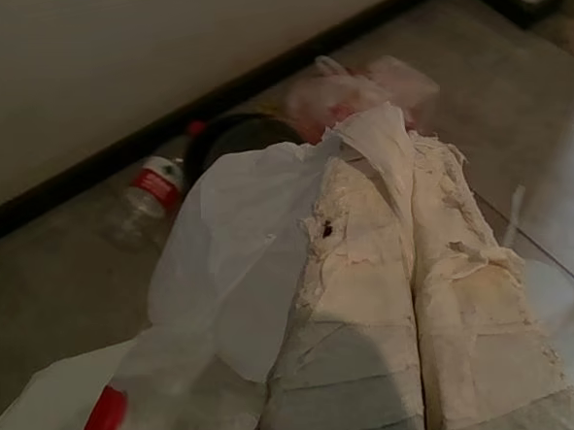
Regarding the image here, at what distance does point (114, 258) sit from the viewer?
86.2 centimetres

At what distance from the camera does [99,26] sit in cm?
78.2

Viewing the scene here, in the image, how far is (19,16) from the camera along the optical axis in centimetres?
70.9

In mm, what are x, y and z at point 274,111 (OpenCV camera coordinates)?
(-18, -160, 971)

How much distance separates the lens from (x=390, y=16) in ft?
3.730

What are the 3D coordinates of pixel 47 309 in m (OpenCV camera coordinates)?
(-0.299, 0.117, 0.824)

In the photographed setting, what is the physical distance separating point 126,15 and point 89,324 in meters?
0.388

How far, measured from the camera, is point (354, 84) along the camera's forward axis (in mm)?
917

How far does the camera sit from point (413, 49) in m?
1.096

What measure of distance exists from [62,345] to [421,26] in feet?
2.602

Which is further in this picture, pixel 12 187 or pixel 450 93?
pixel 450 93

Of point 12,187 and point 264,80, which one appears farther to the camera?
point 264,80

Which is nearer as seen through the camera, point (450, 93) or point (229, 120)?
point (229, 120)

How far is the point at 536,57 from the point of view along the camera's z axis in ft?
3.537

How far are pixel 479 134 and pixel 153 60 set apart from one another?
0.504 m

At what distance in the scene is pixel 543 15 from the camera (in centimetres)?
114.2

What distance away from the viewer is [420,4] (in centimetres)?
116.5

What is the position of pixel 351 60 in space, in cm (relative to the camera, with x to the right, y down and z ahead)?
(11.1, -26.7, 107.8)

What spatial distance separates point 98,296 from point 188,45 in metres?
0.365

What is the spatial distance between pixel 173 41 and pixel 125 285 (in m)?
0.336

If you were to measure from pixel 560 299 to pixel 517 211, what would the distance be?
5.77 inches
